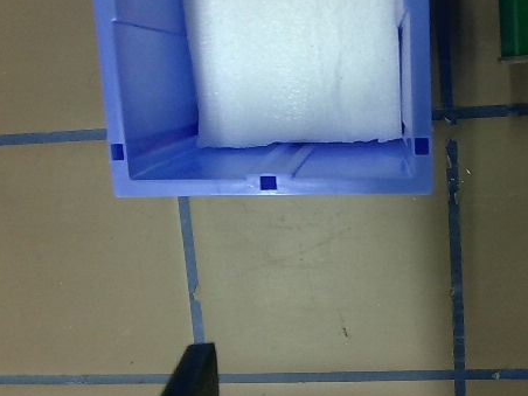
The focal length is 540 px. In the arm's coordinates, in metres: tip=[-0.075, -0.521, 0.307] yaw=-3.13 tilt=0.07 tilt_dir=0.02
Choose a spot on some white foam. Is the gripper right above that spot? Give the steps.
White foam: at (292, 32)
Spot straight below the gripper: (377, 184)
Gap right in the image: about -0.065 m
Gap up in the image: about 0.128 m
Image right, in the arm's axes = (cos(yaw), sin(yaw)) = (cos(-3.13), sin(-3.13)) = (-1.000, -0.012)
Image up, in the arm's axes = (-sin(yaw), cos(yaw)) = (0.012, -1.000)
Move = gap right * image right + gap up * image up = -0.065 * (-1.000, -0.012) + 0.128 * (0.012, -1.000) = (0.067, -0.127) m
Target = tip + move = (-0.075, -0.521) + (0.067, -0.127) = (-0.008, -0.648) m
Distance to move = sqrt(0.067^2 + (-0.127)^2) = 0.144 m
Lined up (within 0.02 m)? 0.144 >= 0.02, so no
